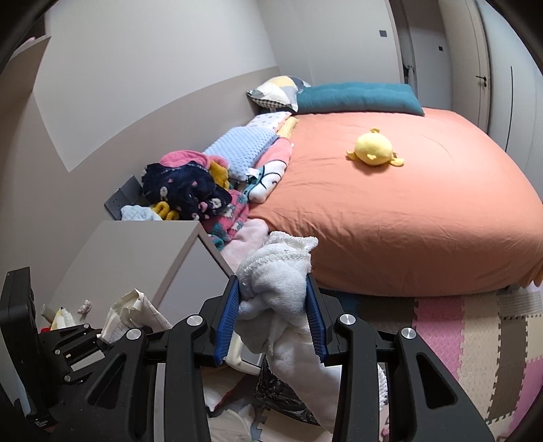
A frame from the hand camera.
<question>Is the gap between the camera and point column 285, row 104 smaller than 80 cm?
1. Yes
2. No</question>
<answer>2.</answer>
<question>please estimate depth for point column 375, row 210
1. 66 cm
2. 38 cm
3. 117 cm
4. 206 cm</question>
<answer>1.</answer>
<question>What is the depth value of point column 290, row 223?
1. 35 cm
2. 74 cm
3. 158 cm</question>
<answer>2.</answer>
